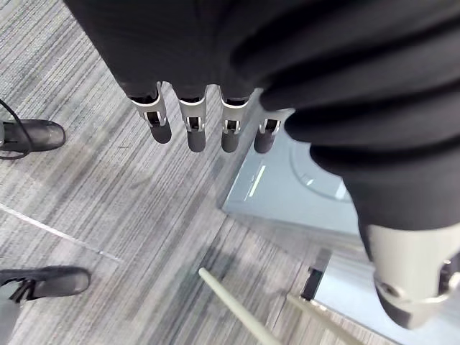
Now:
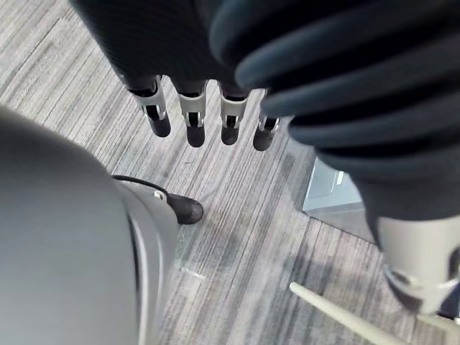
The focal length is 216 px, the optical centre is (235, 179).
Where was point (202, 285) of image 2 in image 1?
[119, 268]
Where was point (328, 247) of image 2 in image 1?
[235, 241]
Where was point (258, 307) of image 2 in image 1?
[168, 287]
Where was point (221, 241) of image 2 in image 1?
[144, 229]
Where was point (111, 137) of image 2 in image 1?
[31, 103]
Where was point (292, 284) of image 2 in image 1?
[201, 269]
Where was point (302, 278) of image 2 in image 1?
[210, 264]
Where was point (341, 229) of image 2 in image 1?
[248, 227]
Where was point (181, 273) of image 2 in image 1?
[99, 256]
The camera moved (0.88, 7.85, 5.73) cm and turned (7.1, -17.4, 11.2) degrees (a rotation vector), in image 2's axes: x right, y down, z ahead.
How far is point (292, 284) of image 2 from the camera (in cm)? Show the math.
Same point in image 1: (201, 269)
Lens distortion: small
Corrected for the turn = (201, 269) rotated by (-7.1, 17.4, -11.2) degrees = (289, 302)
Shift in y = 302 − 284 = 18 px
Pixels from centre = 302 − 179 = 123 px
Depth = (focal length × move down − pixels from centre × move ahead) ÷ shift = (216 × 7.85 − 123 × 5.73) ÷ 18 = (1695.6 − 704.79) ÷ 18 = 990.81 ÷ 18 = 55.0 cm
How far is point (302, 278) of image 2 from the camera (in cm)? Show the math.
Same point in image 1: (210, 264)
Lens distortion: small
Corrected for the turn = (210, 264) rotated by (-7.1, 17.4, -11.2) degrees = (298, 296)
Shift in y = 296 − 278 = 18 px
Pixels from centre = 296 − 179 = 117 px
Depth = (focal length × move down − pixels from centre × move ahead) ÷ shift = (216 × 7.85 − 117 × 5.73) ÷ 18 = (1695.6 − 670.41) ÷ 18 = 1025.19 ÷ 18 = 57.0 cm
